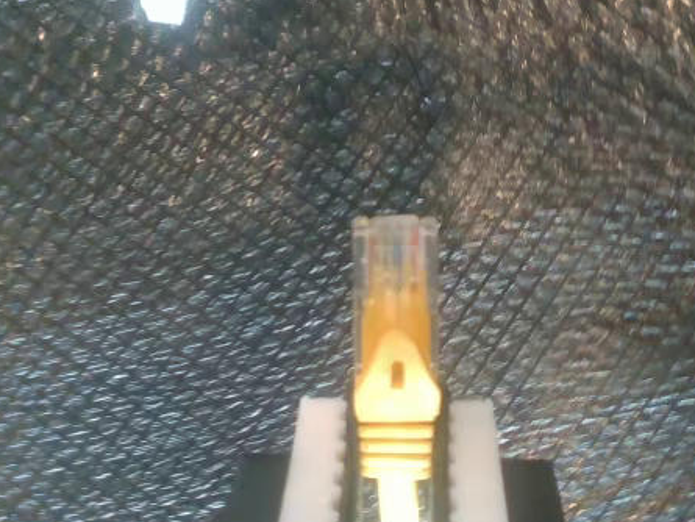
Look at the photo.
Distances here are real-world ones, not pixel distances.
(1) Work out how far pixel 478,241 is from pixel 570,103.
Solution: 68 millimetres.
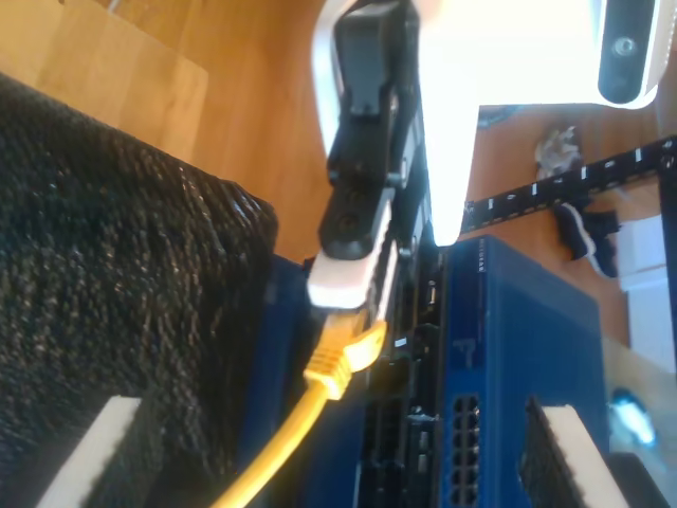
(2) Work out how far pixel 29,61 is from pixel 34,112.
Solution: 140 millimetres.
